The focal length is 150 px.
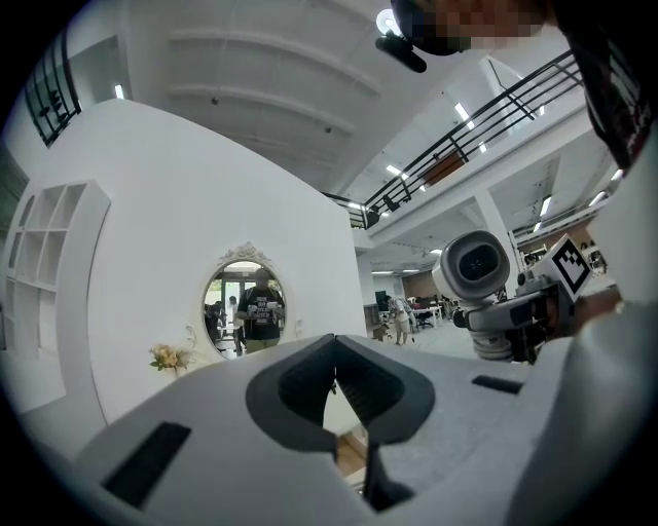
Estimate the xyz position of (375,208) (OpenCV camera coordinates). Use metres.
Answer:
(1.281, -1.532, 4.227)

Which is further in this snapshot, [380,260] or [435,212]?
[380,260]

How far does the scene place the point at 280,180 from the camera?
1089mm

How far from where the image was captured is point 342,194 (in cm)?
537.1

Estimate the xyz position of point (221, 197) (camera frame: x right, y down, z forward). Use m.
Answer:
(-0.687, -0.400, 0.815)

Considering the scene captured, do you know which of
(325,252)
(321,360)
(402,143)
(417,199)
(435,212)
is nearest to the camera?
(321,360)

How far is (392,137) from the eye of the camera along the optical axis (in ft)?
11.474

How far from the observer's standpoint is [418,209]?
272.3 centimetres

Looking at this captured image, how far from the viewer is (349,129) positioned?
363.2 cm

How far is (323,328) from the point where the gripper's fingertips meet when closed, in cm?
89.9

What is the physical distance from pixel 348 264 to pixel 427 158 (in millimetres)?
3469

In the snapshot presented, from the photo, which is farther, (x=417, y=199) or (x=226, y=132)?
(x=226, y=132)

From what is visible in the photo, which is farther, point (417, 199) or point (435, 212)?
point (417, 199)

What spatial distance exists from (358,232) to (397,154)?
3.356 m

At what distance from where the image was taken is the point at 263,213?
941mm

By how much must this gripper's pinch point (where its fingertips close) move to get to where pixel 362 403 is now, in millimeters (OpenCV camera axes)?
(11, 33, -36)

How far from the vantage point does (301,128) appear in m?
3.557

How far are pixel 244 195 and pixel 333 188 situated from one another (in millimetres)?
5051

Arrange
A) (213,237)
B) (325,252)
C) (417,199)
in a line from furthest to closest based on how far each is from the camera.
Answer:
1. (417,199)
2. (325,252)
3. (213,237)

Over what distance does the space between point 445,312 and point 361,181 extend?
617.2 cm

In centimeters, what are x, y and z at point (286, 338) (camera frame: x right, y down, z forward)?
(-24.9, 43.1, 79.3)

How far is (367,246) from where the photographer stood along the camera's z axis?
11.904ft

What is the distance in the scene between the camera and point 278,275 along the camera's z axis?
86.6 centimetres

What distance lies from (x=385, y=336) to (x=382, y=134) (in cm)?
585.1

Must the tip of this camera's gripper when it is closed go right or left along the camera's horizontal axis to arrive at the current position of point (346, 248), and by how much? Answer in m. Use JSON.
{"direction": "right", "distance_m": 0.119}

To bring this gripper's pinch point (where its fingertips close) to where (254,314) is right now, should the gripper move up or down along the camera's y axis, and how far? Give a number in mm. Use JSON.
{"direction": "down", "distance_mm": 246}

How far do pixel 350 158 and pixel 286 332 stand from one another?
5.201 m
